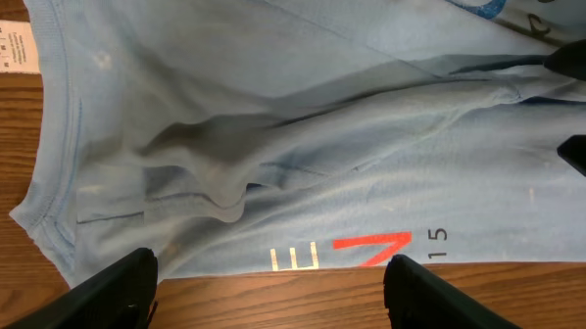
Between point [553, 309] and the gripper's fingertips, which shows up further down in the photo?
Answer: Point [553, 309] is further down in the photo.
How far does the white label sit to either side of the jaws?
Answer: 5.5 in to the left to line up with the white label.
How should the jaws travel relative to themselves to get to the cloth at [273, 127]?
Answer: 0.0 in to the right, 0.2 in up and 4.0 in forward in the gripper frame.
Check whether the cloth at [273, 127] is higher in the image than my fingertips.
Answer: Yes.
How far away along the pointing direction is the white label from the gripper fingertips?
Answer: Approx. 4.2 in.
